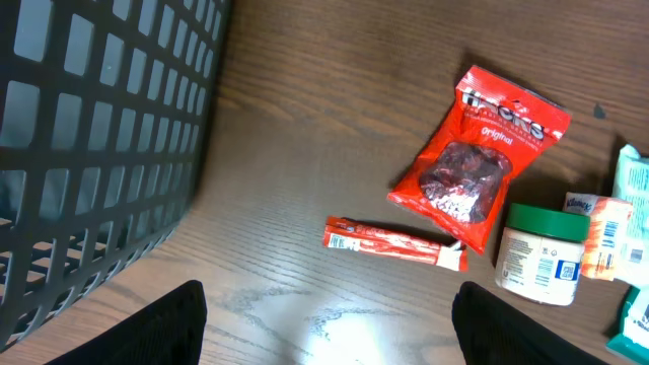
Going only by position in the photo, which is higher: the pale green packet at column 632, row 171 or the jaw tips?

The pale green packet at column 632, row 171 is higher in the photo.

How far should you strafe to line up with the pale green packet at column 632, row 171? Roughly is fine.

About 30cm right, I think.

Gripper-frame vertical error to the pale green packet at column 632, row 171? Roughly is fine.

Shift 6cm down.

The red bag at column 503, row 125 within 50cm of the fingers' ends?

yes

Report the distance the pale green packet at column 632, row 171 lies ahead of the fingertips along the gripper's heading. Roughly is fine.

About 22cm.

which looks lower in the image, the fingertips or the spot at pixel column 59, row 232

In the image, the fingertips appear lower than the spot at pixel column 59, row 232.

